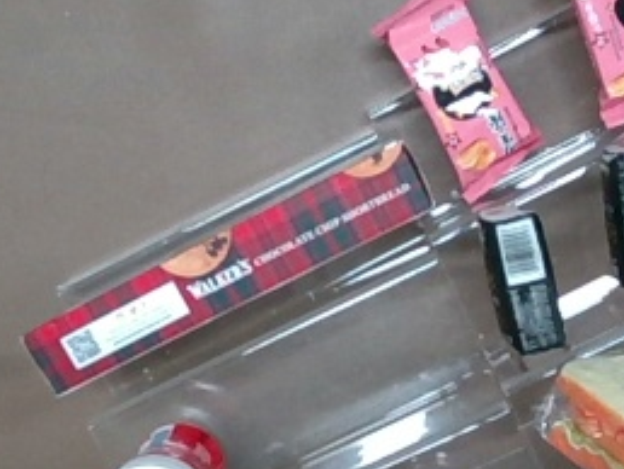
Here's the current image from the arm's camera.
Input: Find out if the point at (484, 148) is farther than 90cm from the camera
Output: No
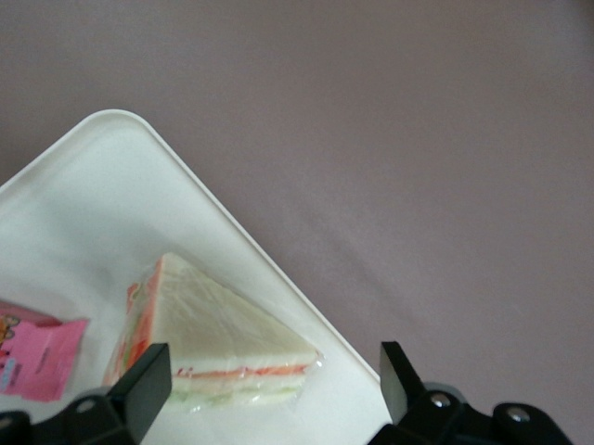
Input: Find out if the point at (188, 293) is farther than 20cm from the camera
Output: Yes
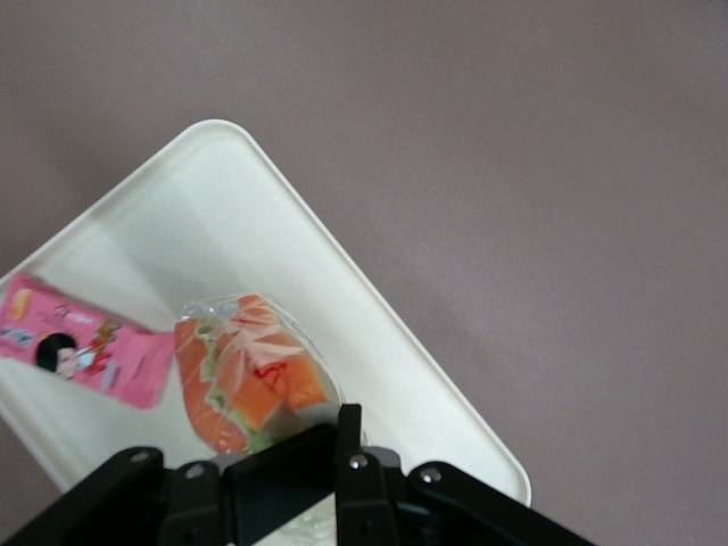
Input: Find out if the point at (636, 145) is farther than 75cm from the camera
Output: No
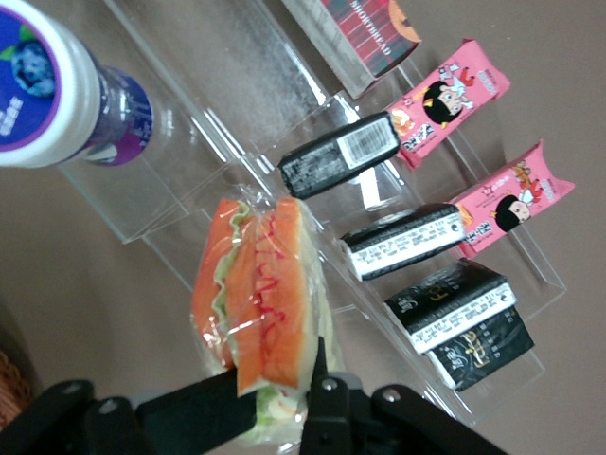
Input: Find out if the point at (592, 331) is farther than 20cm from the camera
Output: Yes
